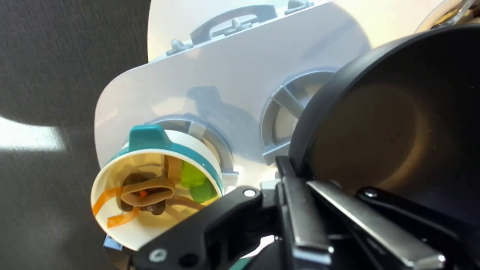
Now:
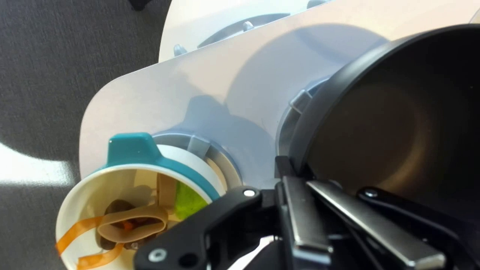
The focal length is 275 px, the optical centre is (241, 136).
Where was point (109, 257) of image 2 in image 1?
[129, 217]
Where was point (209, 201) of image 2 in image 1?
[209, 177]
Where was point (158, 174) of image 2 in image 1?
[167, 155]
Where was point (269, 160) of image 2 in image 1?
[255, 141]
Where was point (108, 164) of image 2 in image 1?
[128, 149]
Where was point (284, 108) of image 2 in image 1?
[266, 98]
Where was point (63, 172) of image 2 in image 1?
[52, 137]
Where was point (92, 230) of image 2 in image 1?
[114, 197]
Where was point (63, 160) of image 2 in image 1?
[51, 125]
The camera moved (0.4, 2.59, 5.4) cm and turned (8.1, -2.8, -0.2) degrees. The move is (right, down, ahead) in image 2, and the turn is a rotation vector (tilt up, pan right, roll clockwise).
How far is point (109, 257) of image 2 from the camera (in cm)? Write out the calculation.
In image 1: (129, 217)
Lens distortion: small
With the camera's turn undone = (129, 217) rotated by (-8.1, 2.8, 0.2) degrees = (139, 259)
Disparity in x = 139 − 109 = 30 px
Pixels from centre = 139 − 241 = -102 px
Depth = (focal length × move right − pixels from centre × move ahead) ÷ disparity = (275 × 0.4 − (-102) × 5.4) ÷ 30 = (110 − (-550.8)) ÷ 30 = 660.8 ÷ 30 = 22.0 cm
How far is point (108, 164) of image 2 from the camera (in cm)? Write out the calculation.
In image 1: (128, 149)
Lens distortion: small
With the camera's turn undone = (128, 149) rotated by (-8.1, 2.8, 0.2) degrees = (142, 188)
Disparity in x = 142 − 108 = 34 px
Pixels from centre = 142 − 241 = -99 px
Depth = (focal length × move right − pixels from centre × move ahead) ÷ disparity = (275 × 0.4 − (-99) × 5.4) ÷ 34 = (110 − (-534.6)) ÷ 34 = 644.6 ÷ 34 = 19.0 cm
